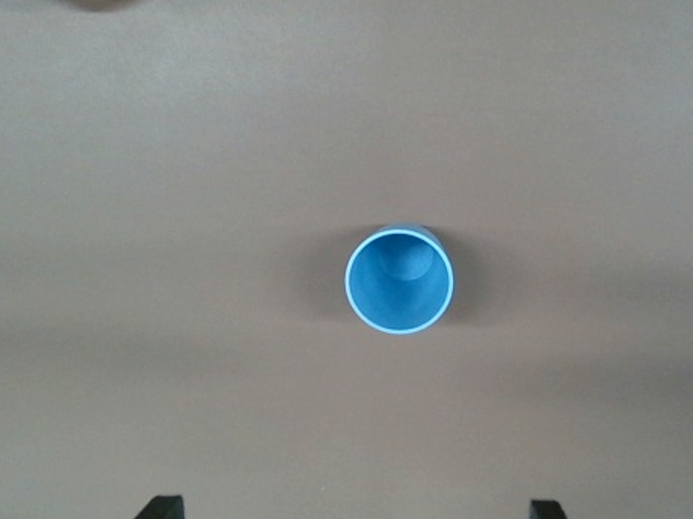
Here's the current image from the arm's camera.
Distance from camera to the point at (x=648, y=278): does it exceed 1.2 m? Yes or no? no
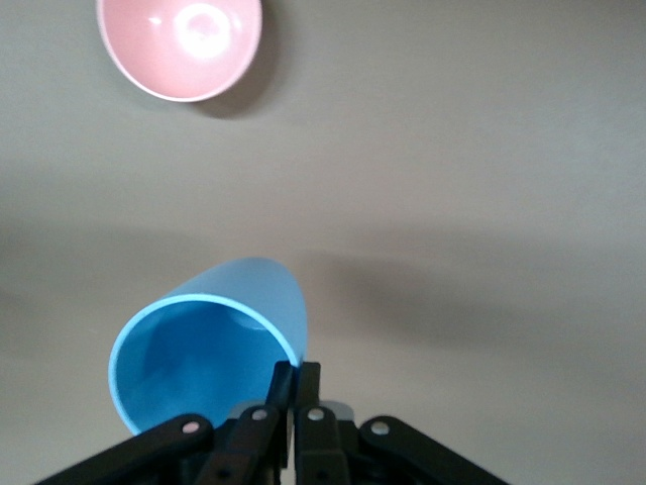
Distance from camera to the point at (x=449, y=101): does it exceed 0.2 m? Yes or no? yes
